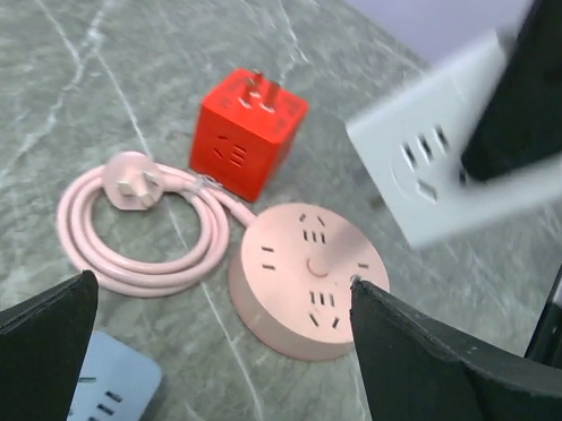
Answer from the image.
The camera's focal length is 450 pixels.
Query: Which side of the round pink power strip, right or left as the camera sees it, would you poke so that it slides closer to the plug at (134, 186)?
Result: Right.
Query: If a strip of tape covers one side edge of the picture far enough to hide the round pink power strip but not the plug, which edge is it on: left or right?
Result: Right.
